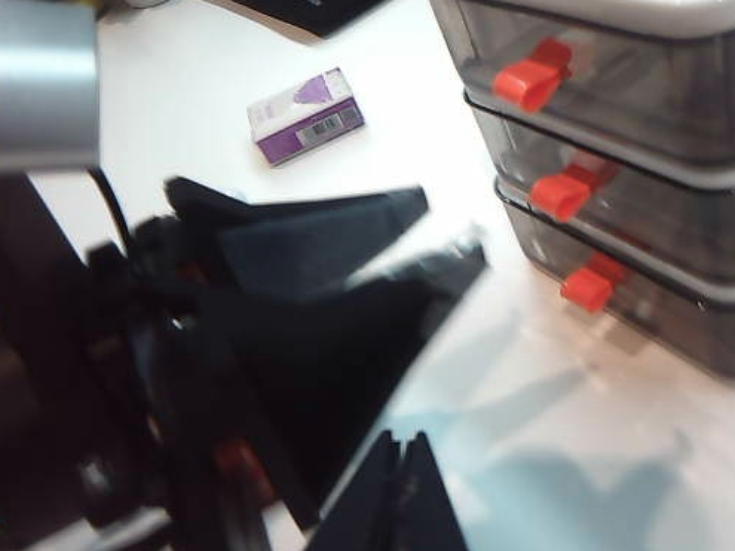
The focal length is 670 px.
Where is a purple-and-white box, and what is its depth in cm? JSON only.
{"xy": [317, 110], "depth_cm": 46.5}
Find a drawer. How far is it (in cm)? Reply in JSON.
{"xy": [722, 336], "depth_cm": 23.5}
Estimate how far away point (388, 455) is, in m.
0.09
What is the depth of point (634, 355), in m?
0.28
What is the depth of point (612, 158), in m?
0.22
